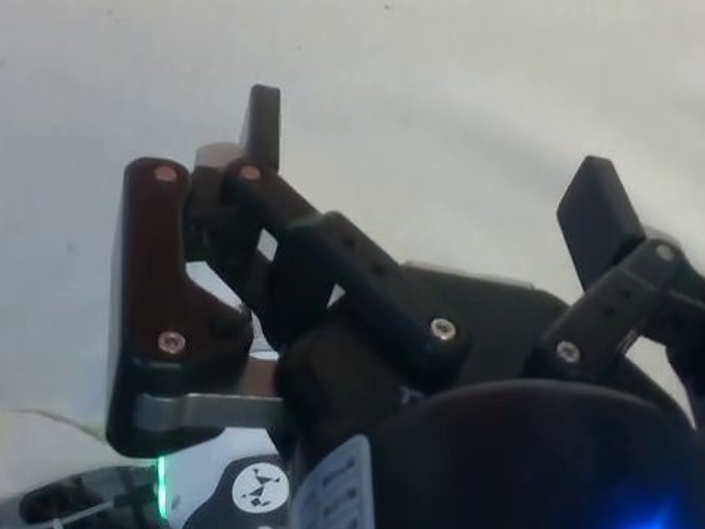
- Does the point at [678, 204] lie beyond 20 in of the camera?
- Yes
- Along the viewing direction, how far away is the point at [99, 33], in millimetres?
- 503 mm
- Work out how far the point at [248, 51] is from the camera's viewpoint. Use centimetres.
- 52.1 cm
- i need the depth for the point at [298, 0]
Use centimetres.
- 50.7 cm
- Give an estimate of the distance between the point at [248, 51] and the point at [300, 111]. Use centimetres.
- 5.0 cm
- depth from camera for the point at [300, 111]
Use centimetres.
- 55.1 cm
